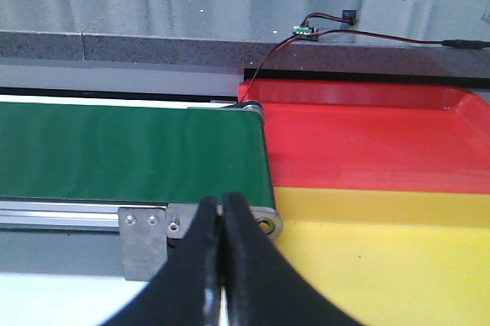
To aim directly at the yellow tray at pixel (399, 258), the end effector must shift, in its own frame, down.
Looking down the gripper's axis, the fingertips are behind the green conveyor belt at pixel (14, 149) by 21.5 centimetres.
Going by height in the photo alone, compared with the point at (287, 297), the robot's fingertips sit higher.
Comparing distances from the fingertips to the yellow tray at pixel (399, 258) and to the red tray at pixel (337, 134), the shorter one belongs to the yellow tray.
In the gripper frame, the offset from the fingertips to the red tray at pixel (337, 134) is 14.5 centimetres right, 13.7 centimetres down and 38.5 centimetres forward.
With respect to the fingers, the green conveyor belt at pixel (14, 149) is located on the left.
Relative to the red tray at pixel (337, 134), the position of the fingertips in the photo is lower.
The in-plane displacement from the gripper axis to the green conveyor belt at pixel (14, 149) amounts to 17.4 centimetres left and 7.8 centimetres down.
